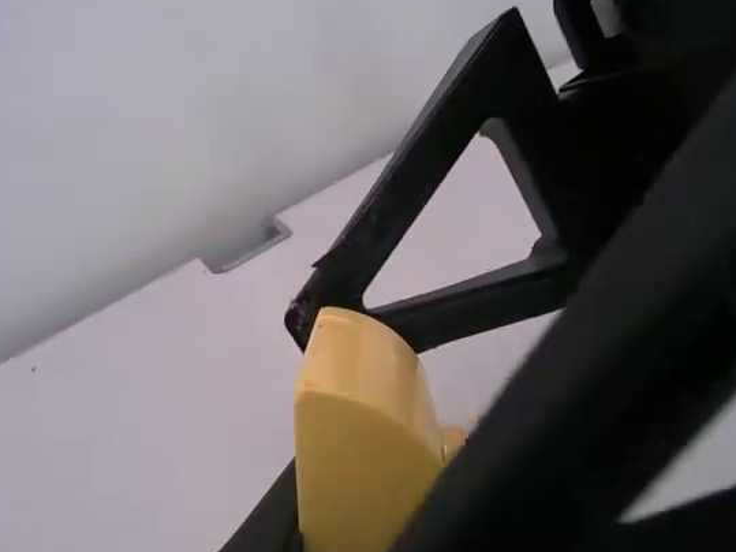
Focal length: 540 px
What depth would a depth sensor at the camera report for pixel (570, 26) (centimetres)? 11.6 centimetres.
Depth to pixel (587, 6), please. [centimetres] 11.1 centimetres.
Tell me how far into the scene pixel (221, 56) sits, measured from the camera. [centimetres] 36.2 centimetres.
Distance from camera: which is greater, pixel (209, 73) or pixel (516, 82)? Pixel (209, 73).
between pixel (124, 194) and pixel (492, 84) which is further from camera Pixel (124, 194).
